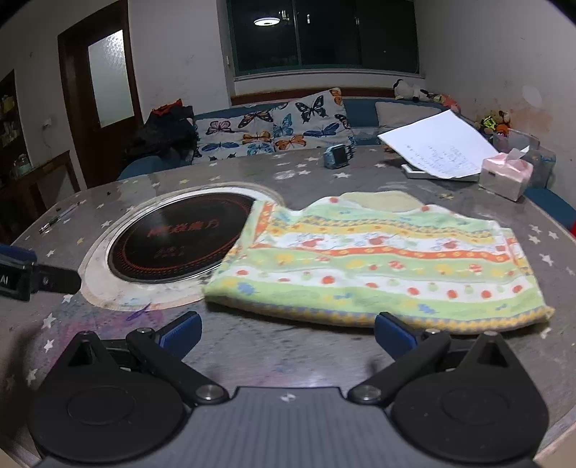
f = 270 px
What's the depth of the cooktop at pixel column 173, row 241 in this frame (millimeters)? About 328 mm.
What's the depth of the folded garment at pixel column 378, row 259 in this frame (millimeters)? About 219 mm.
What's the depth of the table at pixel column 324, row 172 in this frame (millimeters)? About 474 mm.
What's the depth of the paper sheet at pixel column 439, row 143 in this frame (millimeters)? About 462 mm.
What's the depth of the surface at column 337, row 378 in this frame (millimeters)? About 157 mm.
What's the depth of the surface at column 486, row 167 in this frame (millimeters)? About 361 mm.
